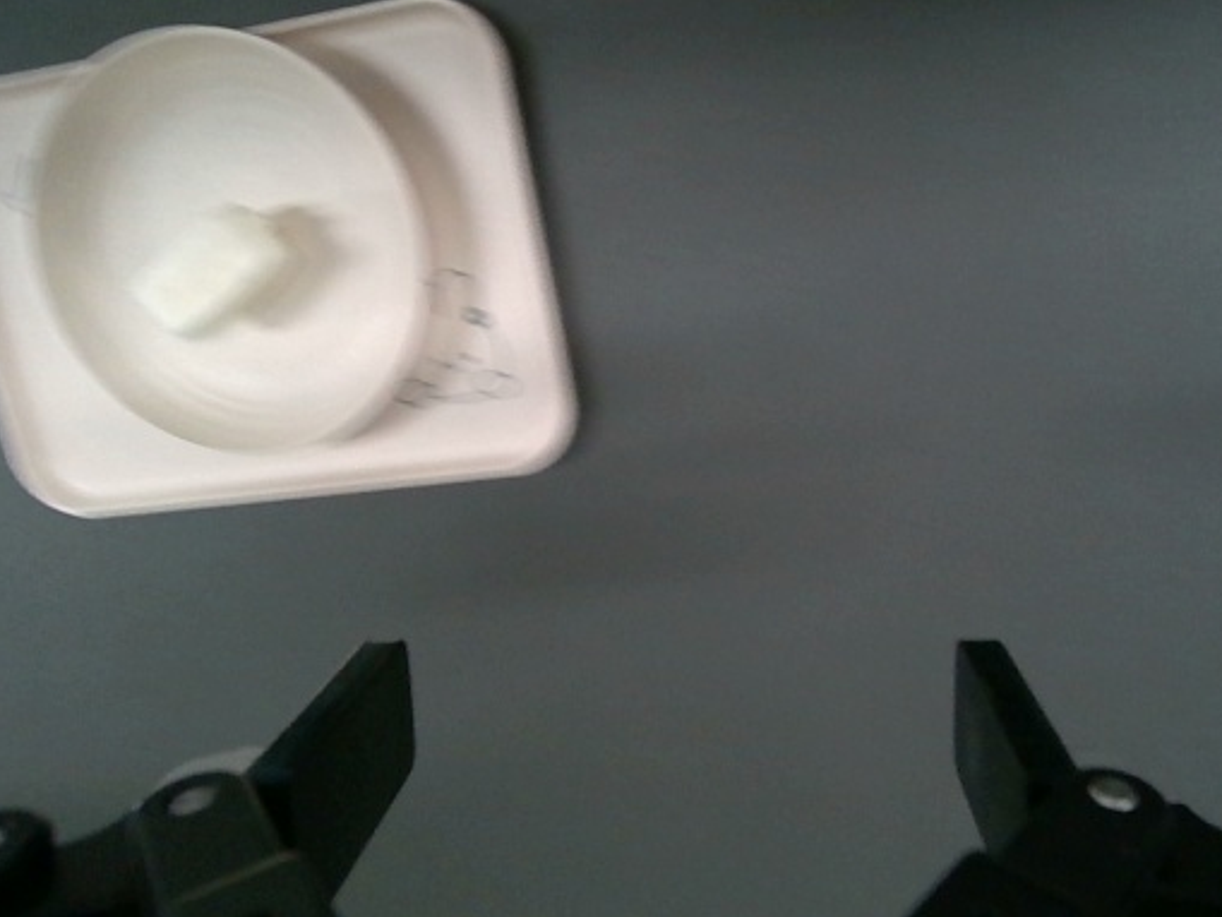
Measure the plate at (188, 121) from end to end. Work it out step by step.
Actual span ≈ 19.8 cm
Endpoints: (231, 32), (231, 447)
Apparent span = 447 - 32 = 415 px
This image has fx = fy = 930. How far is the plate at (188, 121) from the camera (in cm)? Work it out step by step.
Depth = focal length × actual span / apparent span = 930 × 19.8 / 415 = 44.4 cm
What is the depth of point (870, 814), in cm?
47.2
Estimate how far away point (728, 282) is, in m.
0.42
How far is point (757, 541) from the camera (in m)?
0.45
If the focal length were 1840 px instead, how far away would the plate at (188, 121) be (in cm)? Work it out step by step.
Depth = focal length × actual span / apparent span = 1840 × 19.8 / 415 = 87.8 cm
